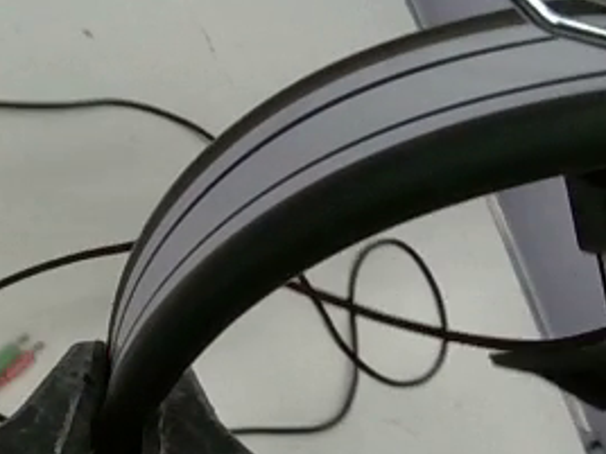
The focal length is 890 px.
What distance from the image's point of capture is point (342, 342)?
27.44 inches

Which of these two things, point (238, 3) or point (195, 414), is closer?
point (195, 414)

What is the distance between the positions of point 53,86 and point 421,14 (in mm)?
474

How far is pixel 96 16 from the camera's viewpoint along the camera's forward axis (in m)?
0.637

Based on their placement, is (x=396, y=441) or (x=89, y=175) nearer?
(x=89, y=175)

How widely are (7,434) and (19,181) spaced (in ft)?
1.569

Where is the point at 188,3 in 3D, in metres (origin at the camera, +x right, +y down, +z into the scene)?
(-0.092, -0.177, 0.706)

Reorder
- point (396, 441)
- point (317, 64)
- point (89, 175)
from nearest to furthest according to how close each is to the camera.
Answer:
1. point (89, 175)
2. point (396, 441)
3. point (317, 64)

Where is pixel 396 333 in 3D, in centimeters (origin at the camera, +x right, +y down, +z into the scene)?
(7.4, 8.7, 74.3)

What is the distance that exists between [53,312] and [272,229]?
1.527 feet

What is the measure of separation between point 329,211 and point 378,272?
2.169 ft

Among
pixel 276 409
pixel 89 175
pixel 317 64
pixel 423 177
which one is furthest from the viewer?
pixel 317 64

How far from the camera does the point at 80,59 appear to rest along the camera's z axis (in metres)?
0.614

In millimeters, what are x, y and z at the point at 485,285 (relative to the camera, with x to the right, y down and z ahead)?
(164, 55, 850)

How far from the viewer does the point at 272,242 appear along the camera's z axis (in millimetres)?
98

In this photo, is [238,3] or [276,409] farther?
[238,3]

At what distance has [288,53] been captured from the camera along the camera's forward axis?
766mm

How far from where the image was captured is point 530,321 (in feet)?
2.884

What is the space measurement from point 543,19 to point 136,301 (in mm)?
58

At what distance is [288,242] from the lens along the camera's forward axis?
9.8 centimetres

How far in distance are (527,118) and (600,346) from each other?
30.2 cm

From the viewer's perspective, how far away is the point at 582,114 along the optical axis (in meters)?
0.095

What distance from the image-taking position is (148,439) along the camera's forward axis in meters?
0.099
